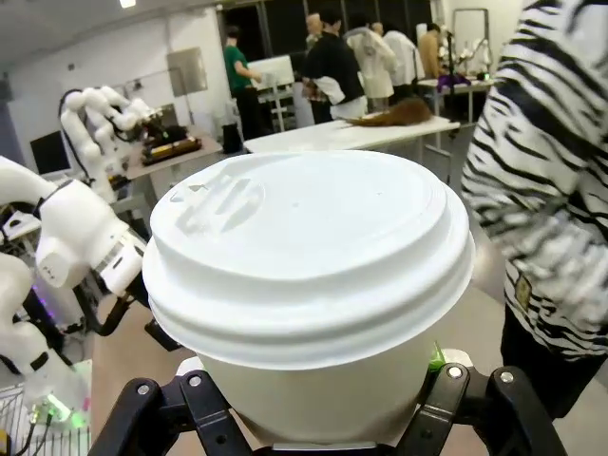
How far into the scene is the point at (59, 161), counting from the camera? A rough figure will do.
roughly 245 cm
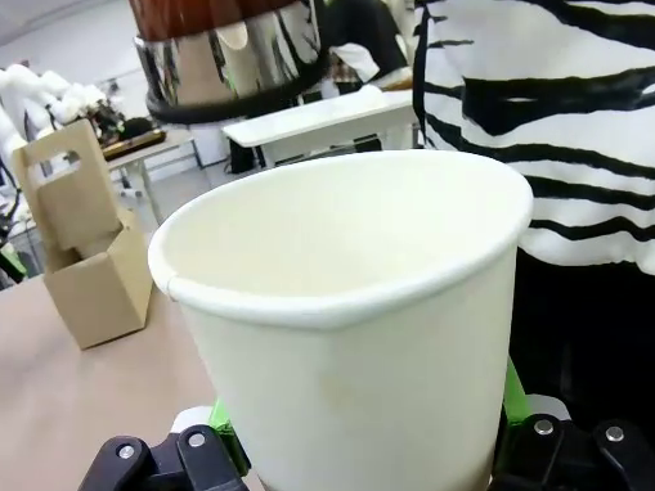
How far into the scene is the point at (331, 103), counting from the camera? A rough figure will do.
roughly 181 cm
